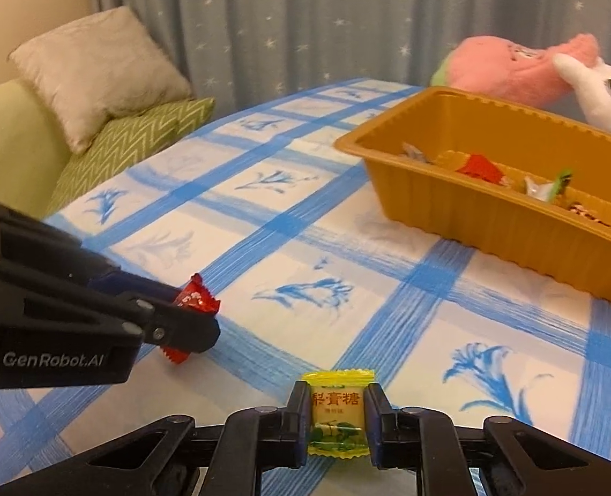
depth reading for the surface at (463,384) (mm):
174
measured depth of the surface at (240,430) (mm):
80
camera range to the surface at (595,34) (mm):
454
